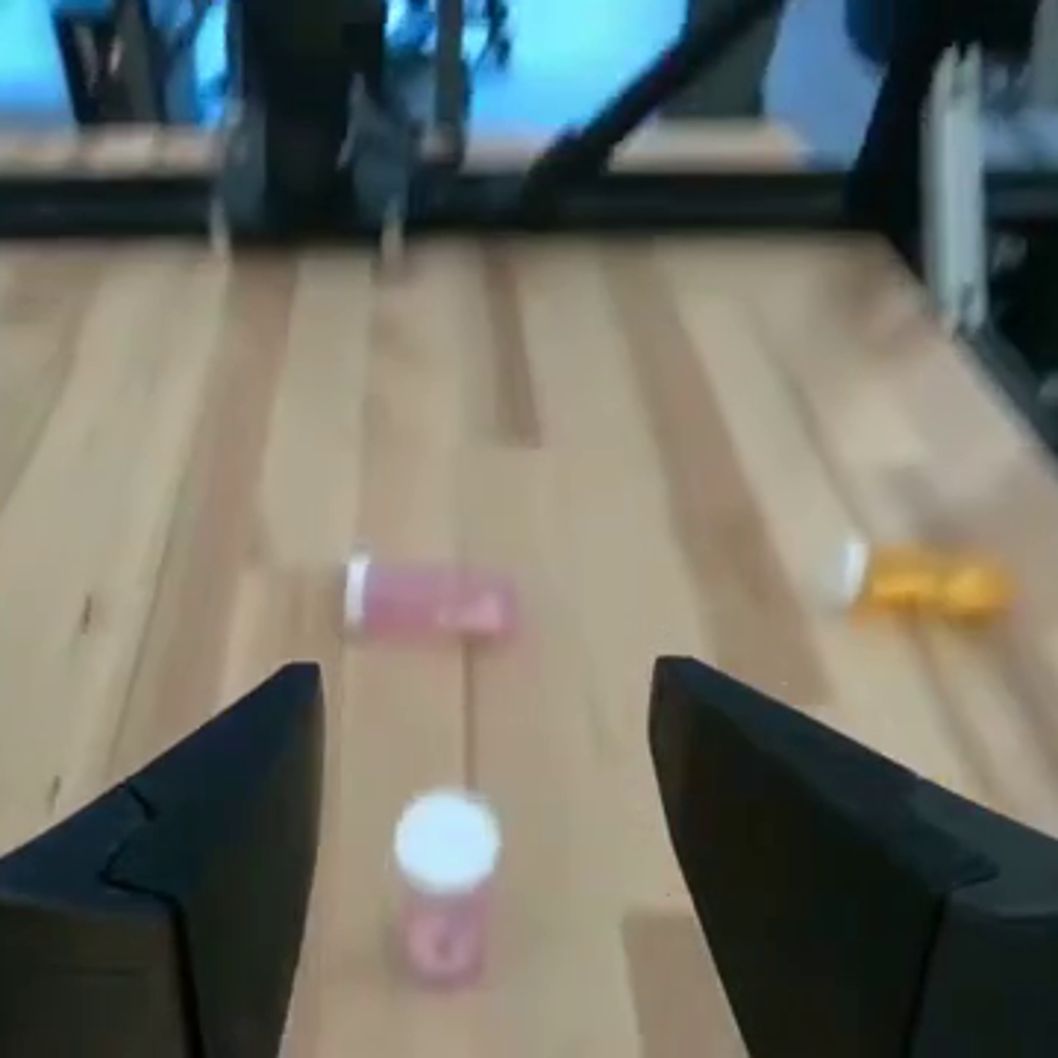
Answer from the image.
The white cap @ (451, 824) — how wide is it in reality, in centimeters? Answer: 2.5 cm or so.
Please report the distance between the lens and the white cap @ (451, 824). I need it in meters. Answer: Looks like 0.237 m.
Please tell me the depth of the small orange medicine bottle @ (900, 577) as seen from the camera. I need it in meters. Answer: Close to 0.366 m.
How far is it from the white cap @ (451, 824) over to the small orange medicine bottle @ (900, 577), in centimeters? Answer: Straight line: 22.9 cm.
